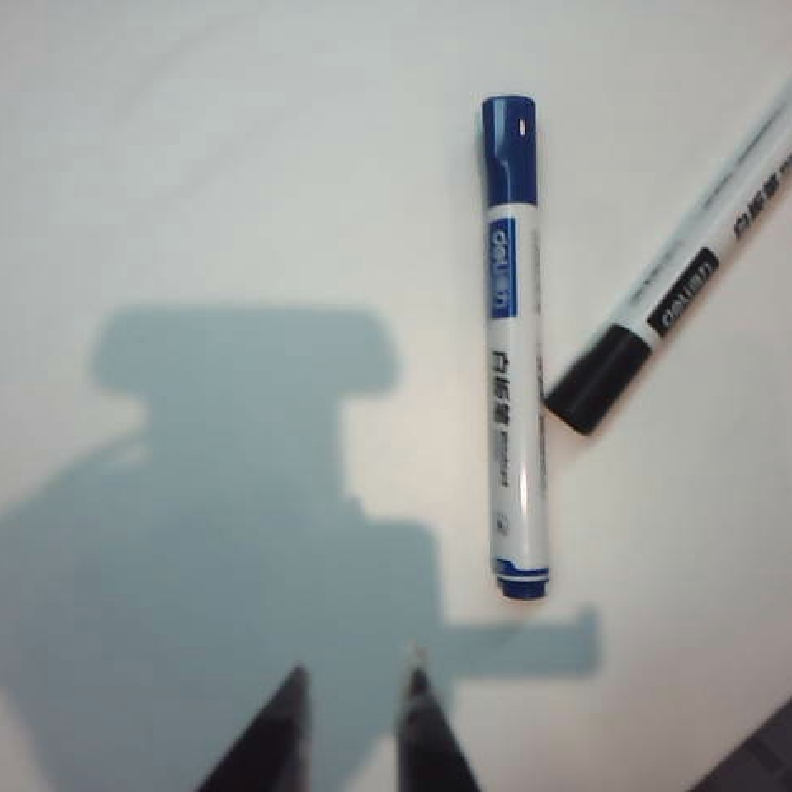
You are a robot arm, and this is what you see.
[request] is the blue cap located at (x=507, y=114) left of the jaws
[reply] no
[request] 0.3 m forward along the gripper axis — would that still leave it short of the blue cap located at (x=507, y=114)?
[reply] no
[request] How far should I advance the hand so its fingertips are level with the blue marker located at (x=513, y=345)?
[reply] 5 in
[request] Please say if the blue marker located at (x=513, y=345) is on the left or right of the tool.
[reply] right
